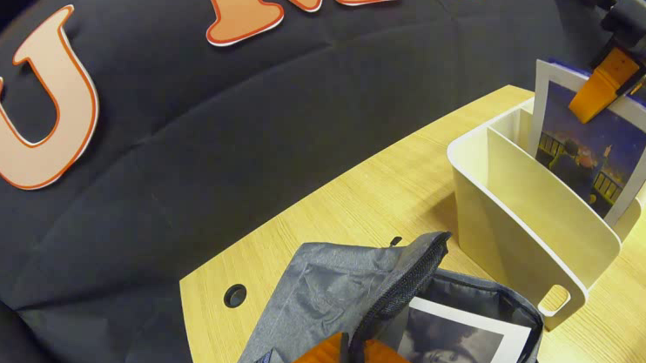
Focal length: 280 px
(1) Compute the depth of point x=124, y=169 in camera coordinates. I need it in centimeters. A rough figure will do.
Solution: It's 38 cm away.
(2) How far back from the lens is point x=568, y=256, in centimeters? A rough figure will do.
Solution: 26 cm or so.
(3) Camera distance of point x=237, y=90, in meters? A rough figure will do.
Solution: 0.41 m.
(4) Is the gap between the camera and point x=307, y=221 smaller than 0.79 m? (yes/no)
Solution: Yes
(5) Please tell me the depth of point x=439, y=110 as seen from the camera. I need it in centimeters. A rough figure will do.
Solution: I'd say 68 cm.
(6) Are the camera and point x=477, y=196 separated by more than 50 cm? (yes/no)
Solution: No
